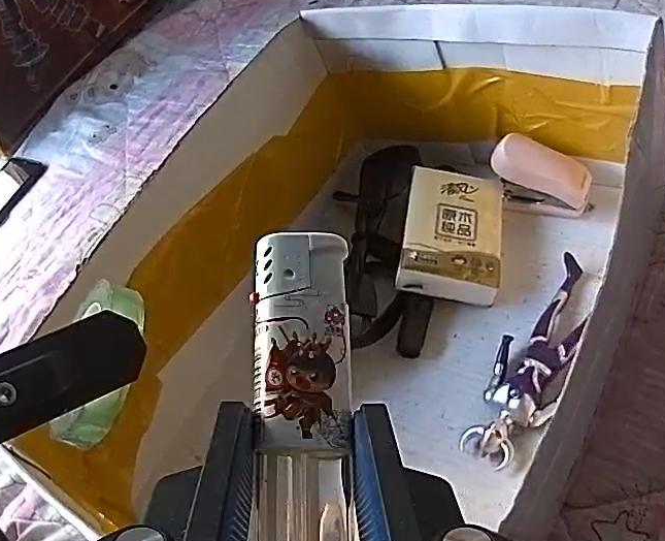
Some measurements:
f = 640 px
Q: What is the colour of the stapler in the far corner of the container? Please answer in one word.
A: Pink
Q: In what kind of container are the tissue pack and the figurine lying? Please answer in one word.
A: Box
Q: Measure the straight-line distance from the spot at pixel [356, 289] to the lighter at [301, 353]. In cm, please. Leave out the unit.
A: 22.4
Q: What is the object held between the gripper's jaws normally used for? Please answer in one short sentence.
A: It is normally used to produce a small flame for lighting things.
